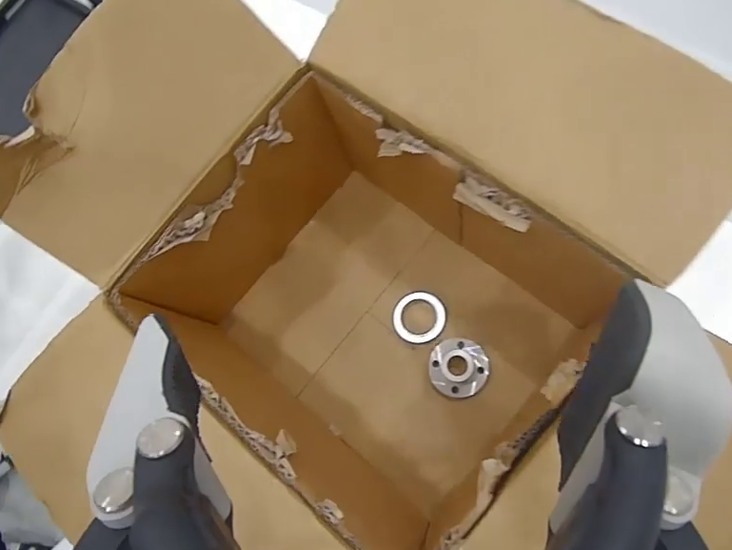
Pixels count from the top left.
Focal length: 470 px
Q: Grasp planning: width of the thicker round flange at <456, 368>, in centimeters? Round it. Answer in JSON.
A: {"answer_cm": 6}
